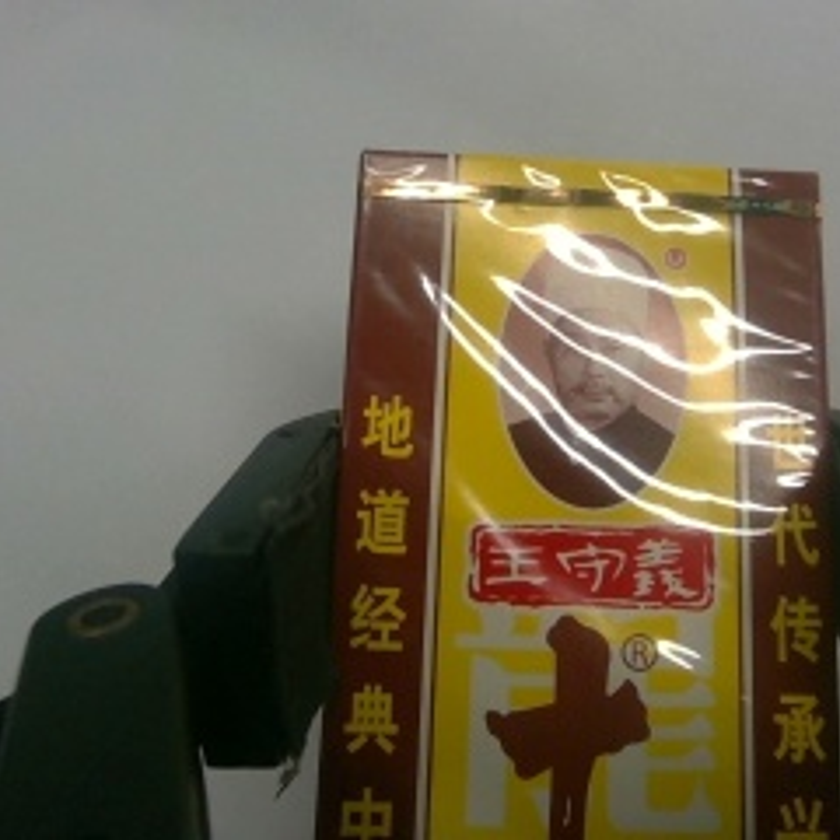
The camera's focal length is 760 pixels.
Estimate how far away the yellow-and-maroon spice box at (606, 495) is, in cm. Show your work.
True size ≈ 5.4 cm
Opposite edges: (341, 495), (824, 495)
Size in the image = 824 - 341 = 483 px
Distance from the camera = focal length · true size / size in the image = 760 · 5.4 / 483 = 8.5 cm
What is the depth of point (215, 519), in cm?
7.1
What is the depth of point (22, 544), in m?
0.144
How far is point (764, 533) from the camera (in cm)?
8.5
